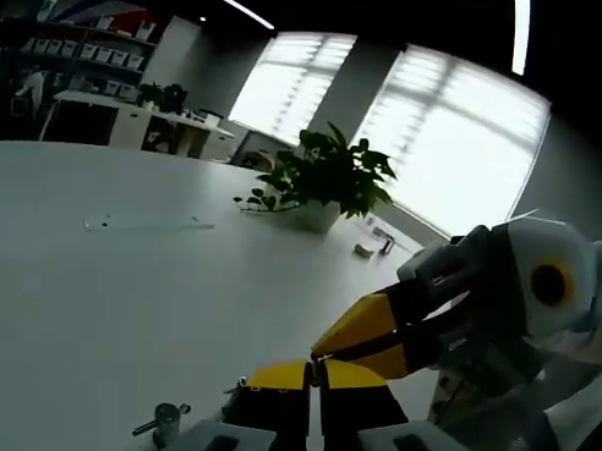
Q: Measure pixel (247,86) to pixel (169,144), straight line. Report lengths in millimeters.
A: 1641 millimeters.
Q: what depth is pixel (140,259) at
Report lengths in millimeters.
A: 352 millimeters.
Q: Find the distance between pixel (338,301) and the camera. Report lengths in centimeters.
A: 52.1 centimeters.
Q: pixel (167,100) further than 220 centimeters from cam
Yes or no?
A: Yes.
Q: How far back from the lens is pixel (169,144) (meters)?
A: 3.392 meters.
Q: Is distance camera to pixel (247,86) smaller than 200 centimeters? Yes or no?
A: No.
